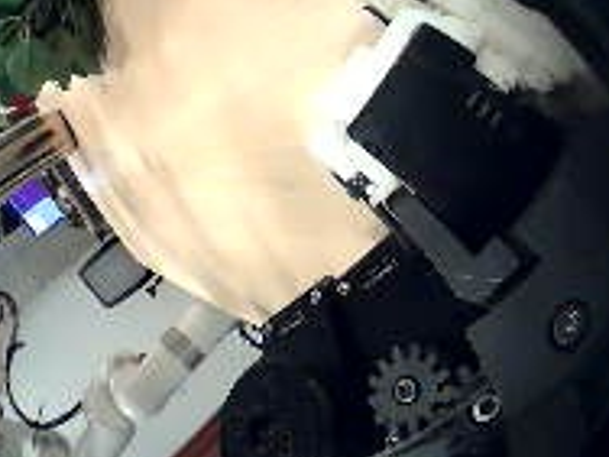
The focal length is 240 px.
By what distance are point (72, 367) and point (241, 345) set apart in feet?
4.598

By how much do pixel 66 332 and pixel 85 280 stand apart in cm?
62.4

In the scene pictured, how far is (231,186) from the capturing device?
169 mm

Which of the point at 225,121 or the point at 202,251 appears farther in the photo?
the point at 202,251

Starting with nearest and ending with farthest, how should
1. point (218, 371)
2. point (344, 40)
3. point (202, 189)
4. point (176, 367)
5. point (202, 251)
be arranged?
1. point (344, 40)
2. point (202, 189)
3. point (202, 251)
4. point (176, 367)
5. point (218, 371)

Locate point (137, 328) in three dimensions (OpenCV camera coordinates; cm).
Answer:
(-127.2, 90.4, 170.3)

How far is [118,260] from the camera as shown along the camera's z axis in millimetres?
1518

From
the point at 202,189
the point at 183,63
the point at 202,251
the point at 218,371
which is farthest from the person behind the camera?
the point at 218,371

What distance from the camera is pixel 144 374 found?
37.3 centimetres

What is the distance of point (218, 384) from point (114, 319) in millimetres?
991

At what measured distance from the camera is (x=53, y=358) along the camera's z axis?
4.185 feet

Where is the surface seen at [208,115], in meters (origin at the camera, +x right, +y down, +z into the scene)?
(-0.056, -0.067, 0.130)

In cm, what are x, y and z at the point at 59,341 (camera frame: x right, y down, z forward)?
(-187.9, 112.7, 136.3)

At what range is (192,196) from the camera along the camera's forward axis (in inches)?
8.11

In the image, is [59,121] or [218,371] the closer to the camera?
[59,121]

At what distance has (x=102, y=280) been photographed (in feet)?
4.776

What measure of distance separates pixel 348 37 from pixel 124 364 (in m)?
0.618

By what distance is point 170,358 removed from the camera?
1.310ft

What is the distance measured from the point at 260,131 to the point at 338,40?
0.062m

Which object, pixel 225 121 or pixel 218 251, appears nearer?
pixel 225 121

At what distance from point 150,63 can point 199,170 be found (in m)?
0.088

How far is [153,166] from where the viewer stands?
210 millimetres

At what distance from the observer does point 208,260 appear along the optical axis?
0.294 meters
